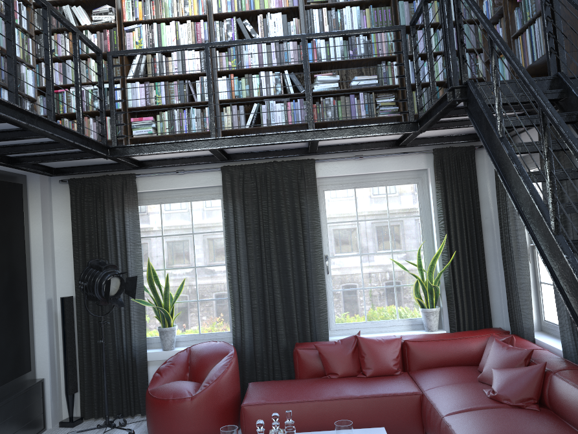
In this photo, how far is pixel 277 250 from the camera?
5.66m

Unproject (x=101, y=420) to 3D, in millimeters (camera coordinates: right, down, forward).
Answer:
(-1822, 1973, 5618)

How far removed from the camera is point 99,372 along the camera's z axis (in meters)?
5.67

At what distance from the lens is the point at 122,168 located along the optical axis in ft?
18.8

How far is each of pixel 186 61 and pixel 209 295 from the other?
2.36 metres

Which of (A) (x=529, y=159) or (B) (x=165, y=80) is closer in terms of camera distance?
(A) (x=529, y=159)

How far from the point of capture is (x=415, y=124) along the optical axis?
15.8 ft

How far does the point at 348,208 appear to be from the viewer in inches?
231

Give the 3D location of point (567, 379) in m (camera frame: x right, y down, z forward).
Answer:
(1.80, 1.04, 3.79)

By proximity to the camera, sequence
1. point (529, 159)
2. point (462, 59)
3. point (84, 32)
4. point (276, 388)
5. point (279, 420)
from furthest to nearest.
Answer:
1. point (84, 32)
2. point (529, 159)
3. point (276, 388)
4. point (279, 420)
5. point (462, 59)

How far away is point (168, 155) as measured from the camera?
5.53 meters

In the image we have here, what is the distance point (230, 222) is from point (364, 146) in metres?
1.54

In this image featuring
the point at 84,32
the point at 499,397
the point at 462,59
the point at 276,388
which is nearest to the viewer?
the point at 462,59

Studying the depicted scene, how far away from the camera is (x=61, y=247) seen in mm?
5790

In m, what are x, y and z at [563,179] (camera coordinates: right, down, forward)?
(1.45, -0.20, 3.05)

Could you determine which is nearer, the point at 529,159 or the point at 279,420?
the point at 279,420

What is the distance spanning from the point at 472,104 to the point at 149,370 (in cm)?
401

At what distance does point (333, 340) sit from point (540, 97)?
3.60 m

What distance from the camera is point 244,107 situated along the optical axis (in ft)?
18.9

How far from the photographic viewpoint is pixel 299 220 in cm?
560

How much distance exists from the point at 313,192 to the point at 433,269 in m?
1.36

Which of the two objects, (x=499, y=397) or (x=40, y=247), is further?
(x=40, y=247)

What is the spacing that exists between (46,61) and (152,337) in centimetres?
309
